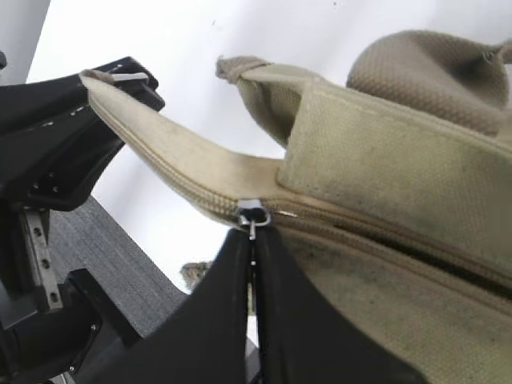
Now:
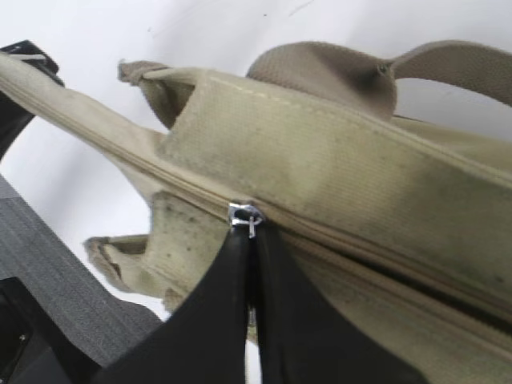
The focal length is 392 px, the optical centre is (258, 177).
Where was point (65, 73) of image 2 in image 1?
hidden
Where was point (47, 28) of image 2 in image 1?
[115, 27]
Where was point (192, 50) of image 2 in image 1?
[260, 42]
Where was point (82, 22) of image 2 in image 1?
[149, 20]
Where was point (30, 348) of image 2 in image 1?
[100, 337]
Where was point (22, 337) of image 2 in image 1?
[93, 327]
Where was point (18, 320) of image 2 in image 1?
[89, 309]
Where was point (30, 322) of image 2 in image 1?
[100, 312]
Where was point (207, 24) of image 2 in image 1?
[276, 15]
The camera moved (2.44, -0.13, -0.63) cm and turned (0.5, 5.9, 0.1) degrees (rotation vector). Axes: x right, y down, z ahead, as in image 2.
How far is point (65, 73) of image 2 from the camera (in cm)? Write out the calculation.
Same point in image 1: hidden, so can't triangulate
Depth ≈ 42.7 cm
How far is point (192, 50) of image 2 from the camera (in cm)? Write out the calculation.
Same point in image 1: (260, 42)
Lens distortion: small
With the camera's turn undone = (260, 42) rotated by (-0.5, -5.9, -0.1) degrees = (219, 45)
Parallax in x = 219 − 192 = 27 px
Pixels from centre = 219 − 258 = -39 px
Depth = (focal length × move right − pixels from centre × move ahead) / parallax = (392 × 2.44 − (-39) × (-0.63)) / 27 = (956.48 − 24.57) / 27 = 931.91 / 27 = 34.5 cm
